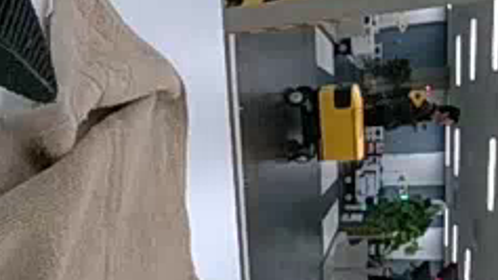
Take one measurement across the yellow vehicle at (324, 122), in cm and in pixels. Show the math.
Physical size: about 70.6 cm
Edge pixels: (323, 87), (326, 159)
Size in pixels = sqrt((326 - 323)^2 + (159 - 87)^2) = 72 px
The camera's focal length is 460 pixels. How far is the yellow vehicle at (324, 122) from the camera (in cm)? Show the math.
Depth = focal length * physical size / size in pixels = 460 * 70.6 / 72 = 451.1 cm
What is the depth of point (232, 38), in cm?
315.2
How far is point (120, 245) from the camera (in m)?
0.398
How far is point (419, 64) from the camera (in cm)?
1158.8
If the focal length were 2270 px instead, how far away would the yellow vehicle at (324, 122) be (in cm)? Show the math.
Depth = focal length * physical size / size in pixels = 2270 * 70.6 / 72 = 2225.9 cm
